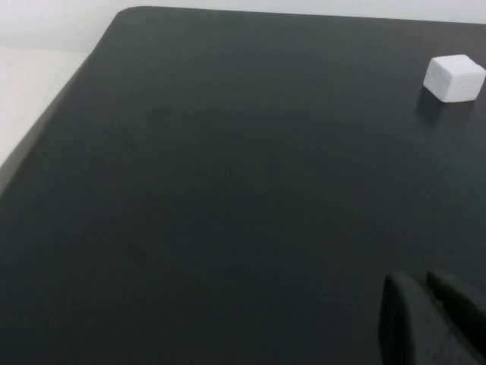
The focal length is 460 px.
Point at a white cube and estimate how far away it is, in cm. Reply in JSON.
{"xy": [454, 77], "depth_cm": 38.9}
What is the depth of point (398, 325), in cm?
9.9
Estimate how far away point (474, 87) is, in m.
0.40
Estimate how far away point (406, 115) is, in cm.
38.2
